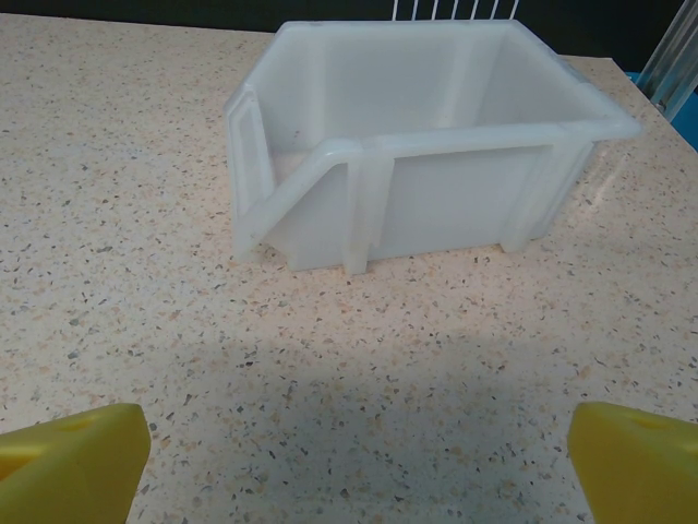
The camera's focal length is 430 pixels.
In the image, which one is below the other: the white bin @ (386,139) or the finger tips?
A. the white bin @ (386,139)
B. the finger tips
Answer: B
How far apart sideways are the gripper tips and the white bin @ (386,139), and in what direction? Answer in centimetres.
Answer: 1.2 centimeters right
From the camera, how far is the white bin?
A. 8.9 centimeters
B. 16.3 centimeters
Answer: B
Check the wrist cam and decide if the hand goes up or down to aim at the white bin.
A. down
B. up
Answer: B
